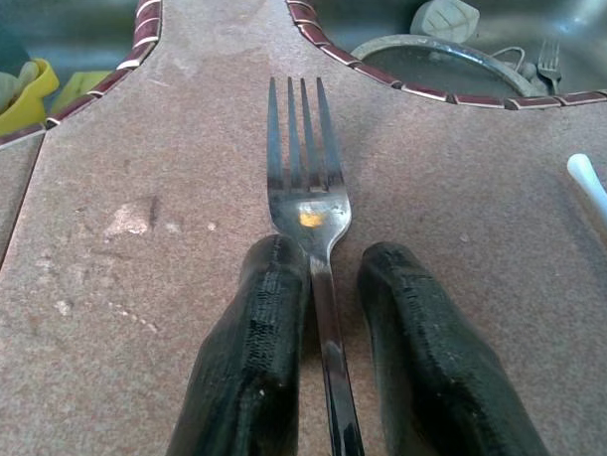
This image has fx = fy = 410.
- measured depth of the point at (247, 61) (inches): 6.6
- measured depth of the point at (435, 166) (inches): 5.1
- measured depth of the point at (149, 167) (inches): 5.1
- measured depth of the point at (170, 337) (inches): 3.8
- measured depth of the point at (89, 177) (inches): 5.0
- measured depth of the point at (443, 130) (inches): 5.5
